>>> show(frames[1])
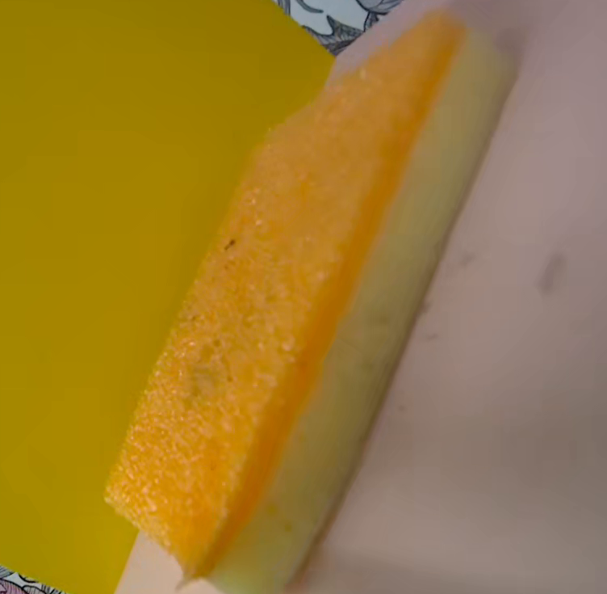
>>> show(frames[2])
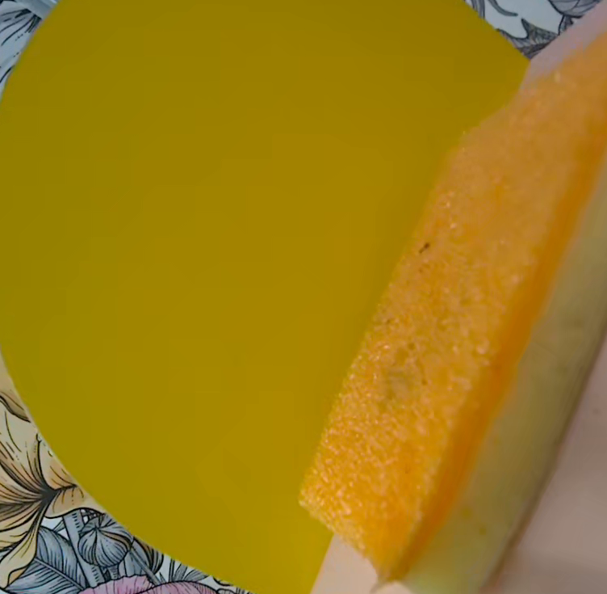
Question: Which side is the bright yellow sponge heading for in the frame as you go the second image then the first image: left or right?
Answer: left

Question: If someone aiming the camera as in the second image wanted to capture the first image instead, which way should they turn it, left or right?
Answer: right

